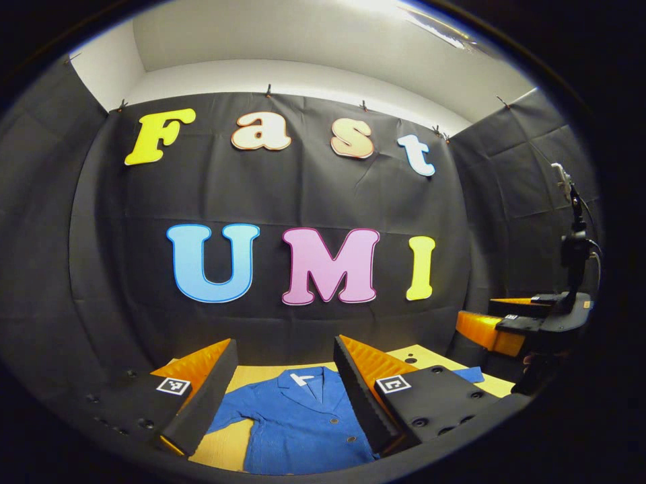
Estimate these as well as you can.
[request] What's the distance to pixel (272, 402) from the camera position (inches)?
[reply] Looks like 17.6 inches.
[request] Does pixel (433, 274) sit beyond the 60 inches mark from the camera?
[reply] No.
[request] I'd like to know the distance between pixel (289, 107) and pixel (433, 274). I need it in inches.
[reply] Roughly 42.1 inches.
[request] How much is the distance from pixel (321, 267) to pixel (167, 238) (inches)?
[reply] Close to 22.4 inches.
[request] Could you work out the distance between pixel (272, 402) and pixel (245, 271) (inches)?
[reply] Straight line: 20.1 inches.
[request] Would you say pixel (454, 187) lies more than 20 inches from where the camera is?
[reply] Yes.
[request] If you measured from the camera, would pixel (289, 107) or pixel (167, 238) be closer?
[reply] That would be pixel (167, 238).
